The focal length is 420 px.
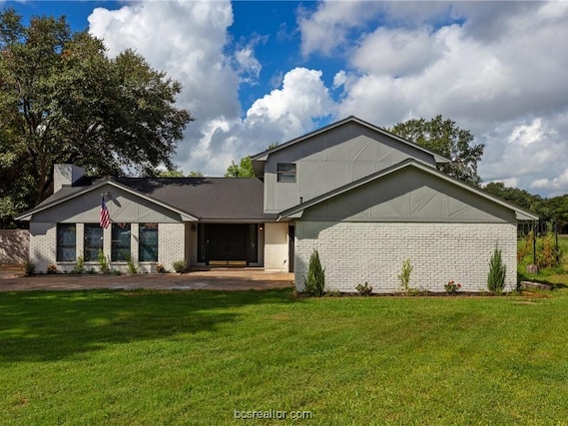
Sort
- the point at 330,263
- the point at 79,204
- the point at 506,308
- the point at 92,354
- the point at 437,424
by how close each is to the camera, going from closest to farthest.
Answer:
1. the point at 437,424
2. the point at 92,354
3. the point at 506,308
4. the point at 330,263
5. the point at 79,204

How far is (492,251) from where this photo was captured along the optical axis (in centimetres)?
1301

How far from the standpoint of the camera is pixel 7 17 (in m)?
23.6

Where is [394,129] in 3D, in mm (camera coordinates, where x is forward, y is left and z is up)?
(47615, -12545, 9504)

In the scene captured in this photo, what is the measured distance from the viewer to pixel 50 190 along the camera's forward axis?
26.0 meters

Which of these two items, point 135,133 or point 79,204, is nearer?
point 79,204

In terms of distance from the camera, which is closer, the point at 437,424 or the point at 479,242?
the point at 437,424

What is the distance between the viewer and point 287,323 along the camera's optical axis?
8692 millimetres

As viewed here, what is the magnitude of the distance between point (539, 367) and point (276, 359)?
3.84 metres

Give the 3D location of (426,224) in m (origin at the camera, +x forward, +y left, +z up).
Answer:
(12.92, -4.38, -0.37)

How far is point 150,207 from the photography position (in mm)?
18727

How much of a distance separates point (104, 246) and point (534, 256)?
752 inches

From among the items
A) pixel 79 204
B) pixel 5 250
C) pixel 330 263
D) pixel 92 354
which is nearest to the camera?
pixel 92 354

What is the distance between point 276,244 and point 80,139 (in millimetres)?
14780

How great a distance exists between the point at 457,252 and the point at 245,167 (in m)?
48.3

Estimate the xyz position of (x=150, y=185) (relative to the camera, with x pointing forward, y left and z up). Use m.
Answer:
(22.71, 7.34, 1.53)

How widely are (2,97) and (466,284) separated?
79.3 feet

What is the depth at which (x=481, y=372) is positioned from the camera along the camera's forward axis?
19.3 ft

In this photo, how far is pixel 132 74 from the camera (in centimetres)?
2704

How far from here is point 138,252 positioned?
1870 cm

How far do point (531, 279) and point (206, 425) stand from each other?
15337mm

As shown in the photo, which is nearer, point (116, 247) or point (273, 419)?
point (273, 419)

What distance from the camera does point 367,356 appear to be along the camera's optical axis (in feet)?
21.3
